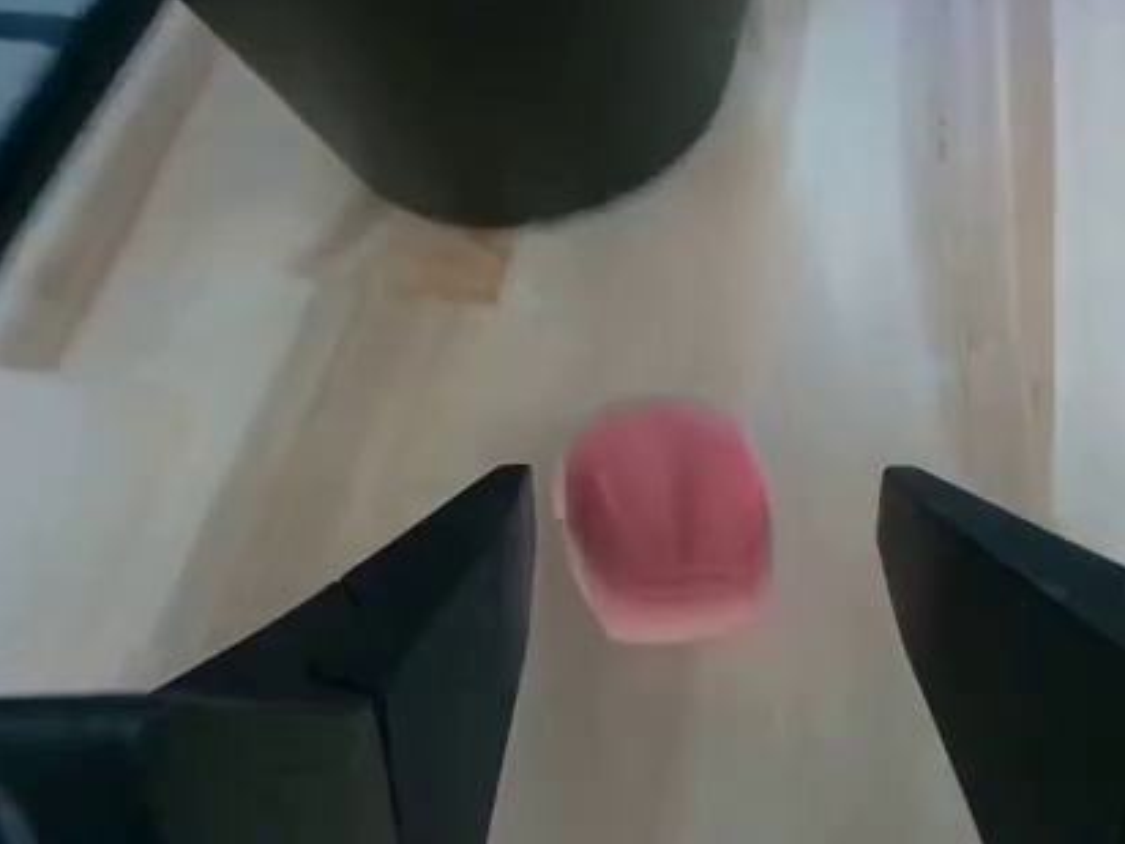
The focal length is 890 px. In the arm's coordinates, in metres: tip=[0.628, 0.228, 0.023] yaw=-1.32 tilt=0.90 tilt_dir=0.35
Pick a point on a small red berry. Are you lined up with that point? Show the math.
Small red berry: at (670, 520)
Where the gripper would land, going straight down: (737, 526)
Gap right in the image ≈ -0.009 m
Gap up in the image ≈ 0.001 m
Image right, in the arm's axes = (cos(yaw), sin(yaw)) = (cos(-1.32), sin(-1.32)) = (0.248, -0.969)
Image up, in the arm's axes = (-sin(yaw), cos(yaw)) = (0.969, 0.248)
Move = gap right · image right + gap up · image up = -0.009 · (0.248, -0.969) + 0.001 · (0.969, 0.248) = (-0.001, 0.009) m
Target = tip + move = (0.628, 0.228) + (-0.001, 0.009) = (0.627, 0.237) m
Length of the move = √((-0.001)² + 0.009²) = 0.009 m
Lined up (within 0.02 m)? 0.009 < 0.02, so yes
